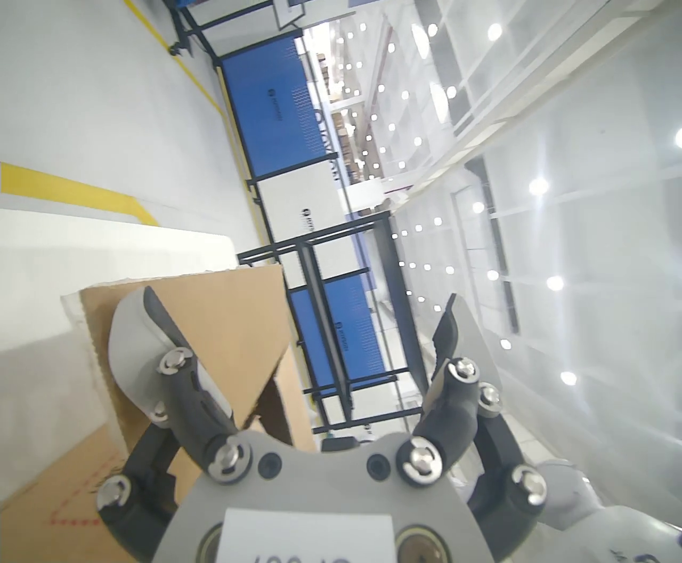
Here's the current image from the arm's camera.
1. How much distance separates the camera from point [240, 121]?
Roughly 9.5 ft from the viewpoint.
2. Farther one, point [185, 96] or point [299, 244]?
Farther: point [185, 96]
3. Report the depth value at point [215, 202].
6.9 ft.
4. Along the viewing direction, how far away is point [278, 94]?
Looks like 9.4 ft.
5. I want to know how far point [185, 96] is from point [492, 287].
Estimated: 18.7 ft.
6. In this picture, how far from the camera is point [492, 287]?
I'd estimate 16.7 ft.
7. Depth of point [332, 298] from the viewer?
10.4 ft from the camera.
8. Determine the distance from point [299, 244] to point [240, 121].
Best guess: 9.1 ft.
